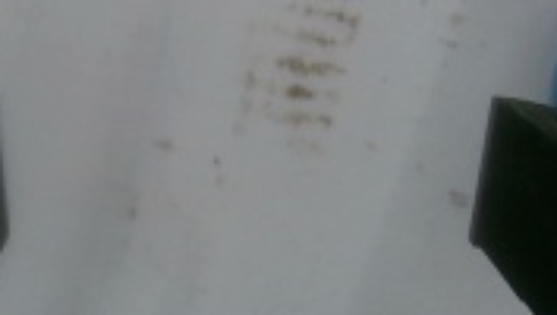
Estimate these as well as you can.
Prompt: How far from the camera would you say the point at <372, 70> is?
Response: approximately 292 millimetres

Prompt: How far is the point at <322, 288> from me, looking through this camera?
Response: approximately 296 millimetres

Prompt: camera to the point at <17, 118> distance pls
Response: approximately 275 millimetres

